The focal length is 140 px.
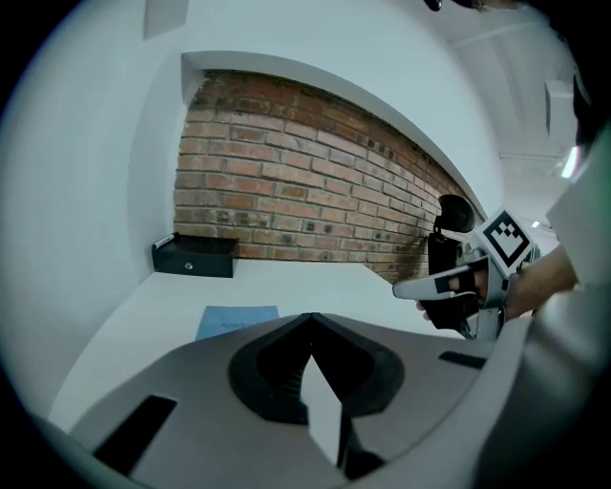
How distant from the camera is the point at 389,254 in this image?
756 millimetres

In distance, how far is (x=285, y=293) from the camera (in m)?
0.367

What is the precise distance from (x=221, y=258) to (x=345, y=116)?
0.696 m

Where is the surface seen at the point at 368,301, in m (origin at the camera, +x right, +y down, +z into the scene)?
(0.180, 0.171, 0.387)

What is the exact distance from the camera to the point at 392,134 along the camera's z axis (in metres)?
0.557

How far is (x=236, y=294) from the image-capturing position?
0.320 metres

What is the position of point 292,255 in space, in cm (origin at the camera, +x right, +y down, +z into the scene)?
(-5.9, 5.0, 57.5)

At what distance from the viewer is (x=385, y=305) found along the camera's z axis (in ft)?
1.231

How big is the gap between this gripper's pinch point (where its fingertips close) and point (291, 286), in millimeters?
308

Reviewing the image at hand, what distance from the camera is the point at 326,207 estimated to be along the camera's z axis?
56.4 centimetres

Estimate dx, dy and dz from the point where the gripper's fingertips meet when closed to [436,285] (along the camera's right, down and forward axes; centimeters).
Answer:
(14.4, -0.4, 2.2)

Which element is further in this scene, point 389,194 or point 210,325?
point 389,194

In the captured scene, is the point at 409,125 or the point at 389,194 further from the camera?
the point at 389,194

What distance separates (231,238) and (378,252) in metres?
0.697

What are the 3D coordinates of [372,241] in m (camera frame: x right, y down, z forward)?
(0.328, -0.009, 0.687)

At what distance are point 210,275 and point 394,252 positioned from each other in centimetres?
88.5

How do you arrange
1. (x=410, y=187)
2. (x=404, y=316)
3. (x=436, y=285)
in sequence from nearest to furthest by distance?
(x=436, y=285), (x=404, y=316), (x=410, y=187)

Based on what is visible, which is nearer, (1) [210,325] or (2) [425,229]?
(1) [210,325]

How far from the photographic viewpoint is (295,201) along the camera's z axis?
0.519 m

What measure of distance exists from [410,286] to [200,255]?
452 millimetres

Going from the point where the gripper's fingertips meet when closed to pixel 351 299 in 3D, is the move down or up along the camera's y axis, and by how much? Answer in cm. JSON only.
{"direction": "down", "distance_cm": 10.8}

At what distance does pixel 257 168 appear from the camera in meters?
0.446

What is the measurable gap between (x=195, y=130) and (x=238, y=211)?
330mm

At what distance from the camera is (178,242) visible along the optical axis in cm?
36.3

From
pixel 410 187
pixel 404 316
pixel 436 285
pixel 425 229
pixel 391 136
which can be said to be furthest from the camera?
pixel 425 229

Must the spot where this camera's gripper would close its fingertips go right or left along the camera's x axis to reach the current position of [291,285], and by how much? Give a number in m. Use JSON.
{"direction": "left", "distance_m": 0.054}

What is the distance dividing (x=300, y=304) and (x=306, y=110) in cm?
65.4
